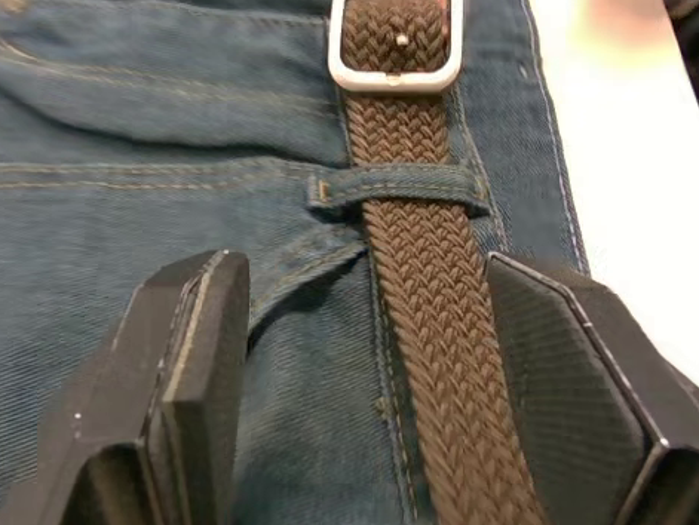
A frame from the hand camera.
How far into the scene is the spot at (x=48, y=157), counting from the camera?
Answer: 17.4 centimeters
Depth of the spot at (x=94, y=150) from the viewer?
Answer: 17.8 centimeters
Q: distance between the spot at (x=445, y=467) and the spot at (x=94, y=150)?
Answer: 14.0 centimeters
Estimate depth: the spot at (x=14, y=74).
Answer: 18.8 centimeters
